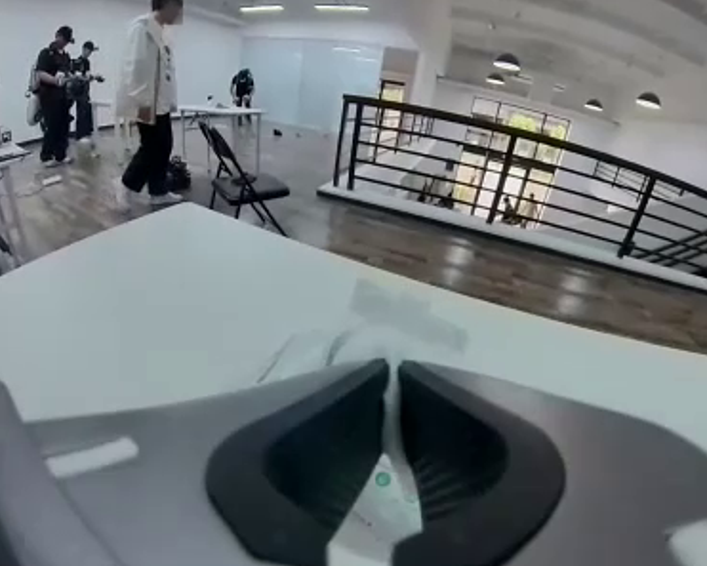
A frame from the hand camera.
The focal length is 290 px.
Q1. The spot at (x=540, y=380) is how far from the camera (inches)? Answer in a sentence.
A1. In this image, the depth of the spot at (x=540, y=380) is roughly 11 in.

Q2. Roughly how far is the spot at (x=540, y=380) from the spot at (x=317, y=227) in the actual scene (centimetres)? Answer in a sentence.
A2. A straight line from the spot at (x=540, y=380) to the spot at (x=317, y=227) would be 205 cm long.

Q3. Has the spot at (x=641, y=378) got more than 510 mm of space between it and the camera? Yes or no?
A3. no

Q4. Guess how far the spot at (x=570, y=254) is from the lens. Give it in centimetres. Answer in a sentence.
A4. Measured from the camera, the spot at (x=570, y=254) is 214 cm away.

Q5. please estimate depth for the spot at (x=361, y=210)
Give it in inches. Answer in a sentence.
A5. The depth of the spot at (x=361, y=210) is 100 in.

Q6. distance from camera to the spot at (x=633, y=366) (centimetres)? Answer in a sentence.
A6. The distance from the camera to the spot at (x=633, y=366) is 28 cm.

